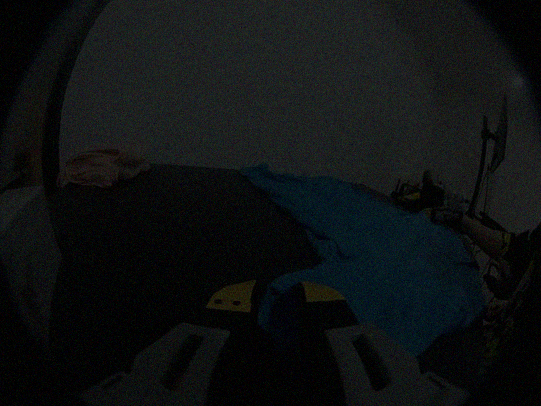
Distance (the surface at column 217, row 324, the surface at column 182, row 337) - 1.8 cm
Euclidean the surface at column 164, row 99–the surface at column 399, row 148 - 143.3 cm
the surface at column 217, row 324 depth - 6.1 cm
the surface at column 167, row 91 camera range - 35.8 cm
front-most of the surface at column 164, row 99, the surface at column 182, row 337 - the surface at column 182, row 337
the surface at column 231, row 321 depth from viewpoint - 6.6 cm
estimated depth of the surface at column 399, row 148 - 105.7 cm
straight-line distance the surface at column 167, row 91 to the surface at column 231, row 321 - 54.4 cm
